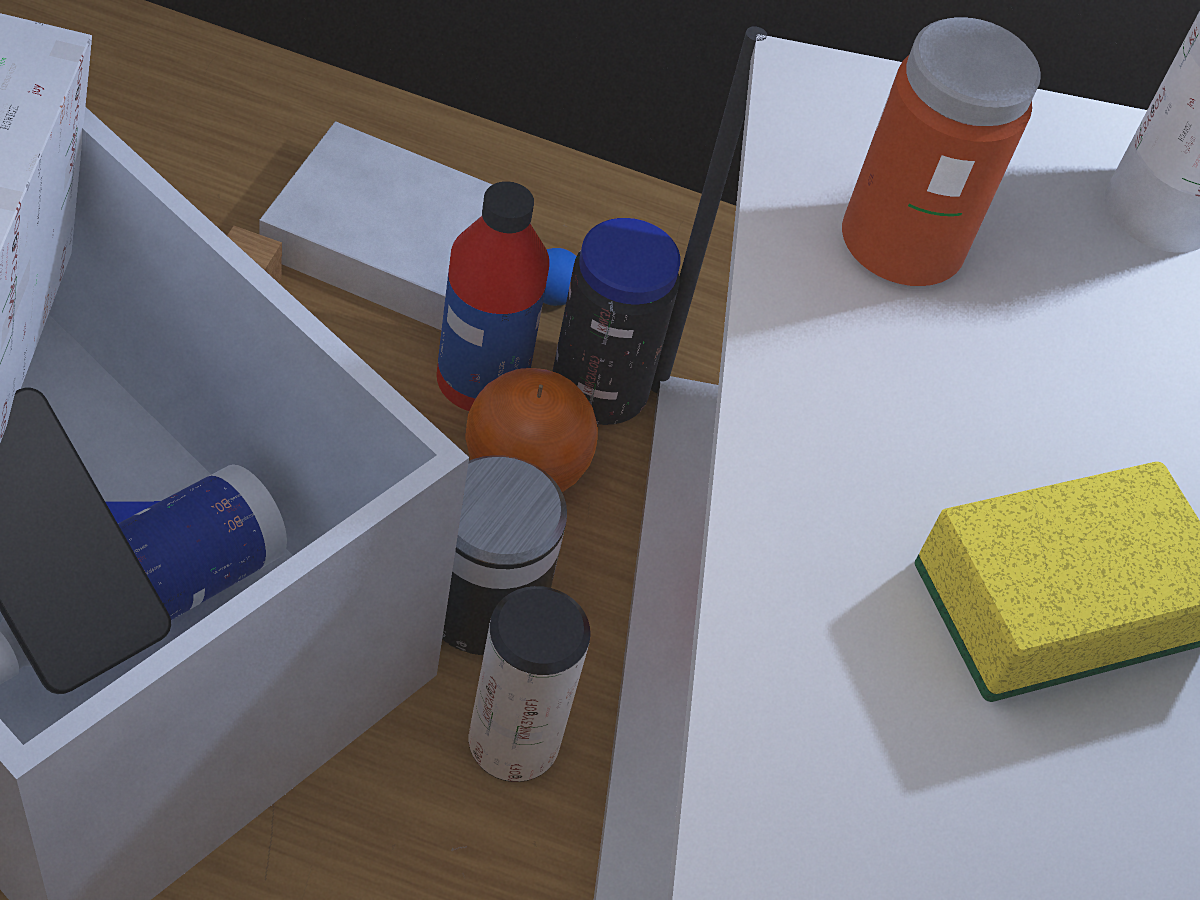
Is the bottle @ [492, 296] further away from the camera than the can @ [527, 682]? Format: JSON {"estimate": true}
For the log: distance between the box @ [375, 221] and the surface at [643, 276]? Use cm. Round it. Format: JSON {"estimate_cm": 23}
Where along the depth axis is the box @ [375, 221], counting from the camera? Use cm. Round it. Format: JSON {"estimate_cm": 121}
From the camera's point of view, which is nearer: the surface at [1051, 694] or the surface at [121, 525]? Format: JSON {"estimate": "surface at [1051, 694]"}
